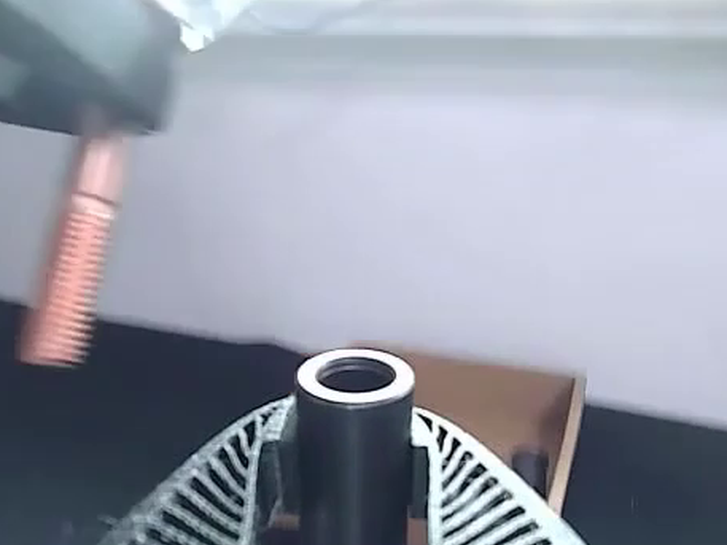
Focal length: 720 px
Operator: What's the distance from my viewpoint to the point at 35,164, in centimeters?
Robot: 64 centimeters
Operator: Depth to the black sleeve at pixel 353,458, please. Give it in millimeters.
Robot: 119 millimeters
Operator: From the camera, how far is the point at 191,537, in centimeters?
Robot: 9 centimeters
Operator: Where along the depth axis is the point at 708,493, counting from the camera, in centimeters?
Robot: 41 centimeters
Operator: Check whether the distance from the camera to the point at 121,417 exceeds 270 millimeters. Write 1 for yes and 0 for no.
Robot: 1
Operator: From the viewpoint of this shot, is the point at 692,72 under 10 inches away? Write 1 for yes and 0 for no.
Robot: 0
